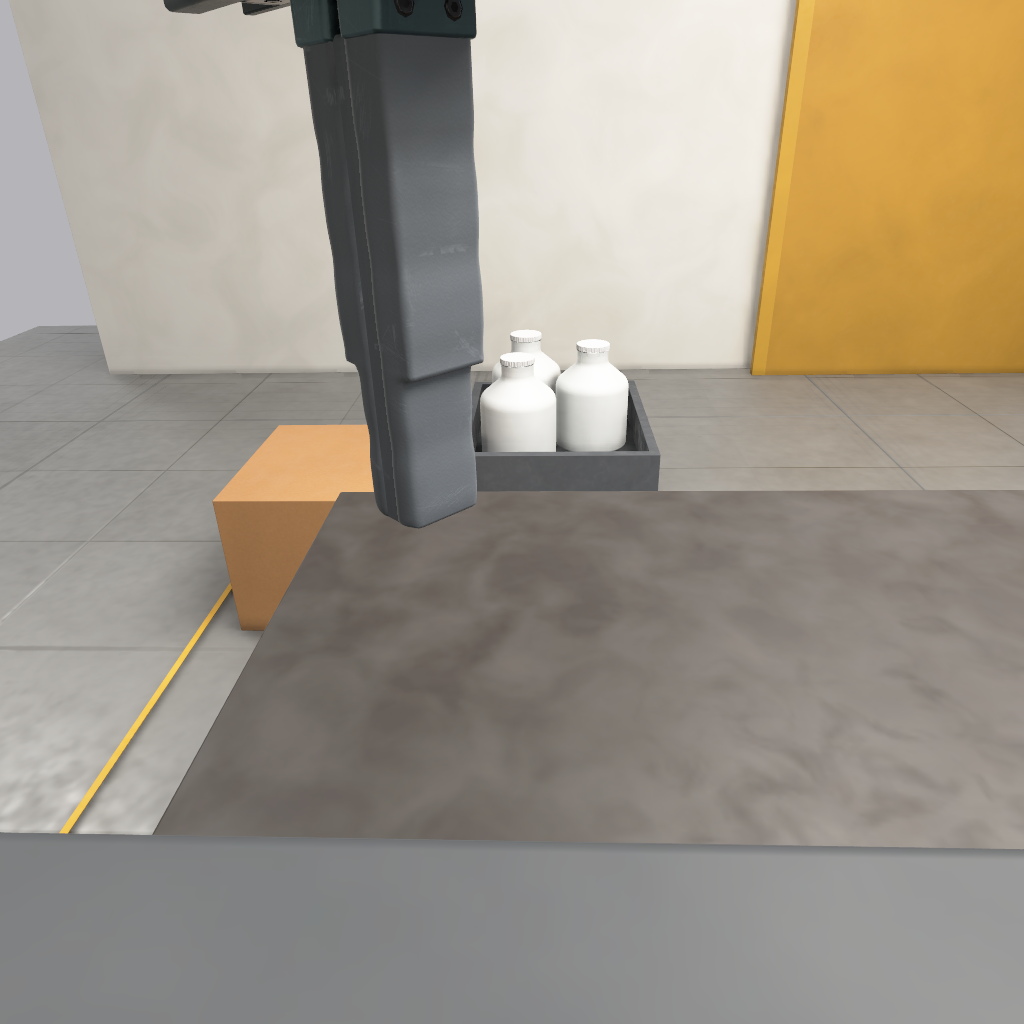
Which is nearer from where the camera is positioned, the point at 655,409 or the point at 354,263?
the point at 354,263

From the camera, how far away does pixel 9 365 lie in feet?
12.706

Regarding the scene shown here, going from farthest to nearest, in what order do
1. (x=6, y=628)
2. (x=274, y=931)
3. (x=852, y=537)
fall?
(x=6, y=628)
(x=852, y=537)
(x=274, y=931)

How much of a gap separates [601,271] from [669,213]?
1.214 ft

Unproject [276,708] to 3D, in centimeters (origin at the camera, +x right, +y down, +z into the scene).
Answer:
(-11.6, 9.7, 37.4)

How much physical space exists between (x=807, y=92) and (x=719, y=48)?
386 mm

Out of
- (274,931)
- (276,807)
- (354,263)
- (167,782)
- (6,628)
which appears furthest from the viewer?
(6,628)

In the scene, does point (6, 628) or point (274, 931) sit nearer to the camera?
point (274, 931)

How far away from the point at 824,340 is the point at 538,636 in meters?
3.361

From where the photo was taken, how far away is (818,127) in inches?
117.75

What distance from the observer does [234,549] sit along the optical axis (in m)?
1.674

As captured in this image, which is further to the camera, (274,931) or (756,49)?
(756,49)

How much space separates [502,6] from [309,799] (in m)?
3.347

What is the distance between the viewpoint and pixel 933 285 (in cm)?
324.7

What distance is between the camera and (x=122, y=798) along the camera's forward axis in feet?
4.380

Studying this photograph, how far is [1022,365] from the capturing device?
339.0 centimetres

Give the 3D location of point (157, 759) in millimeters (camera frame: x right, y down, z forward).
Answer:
(-664, 463, 1416)

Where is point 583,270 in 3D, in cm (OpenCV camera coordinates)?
(31.9, -107.9, 337.8)

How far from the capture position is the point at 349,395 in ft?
10.898

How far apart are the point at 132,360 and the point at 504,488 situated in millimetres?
2366

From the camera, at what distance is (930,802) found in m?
0.314

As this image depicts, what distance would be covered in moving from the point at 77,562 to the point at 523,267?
218.4 cm

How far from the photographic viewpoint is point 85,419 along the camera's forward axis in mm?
3115
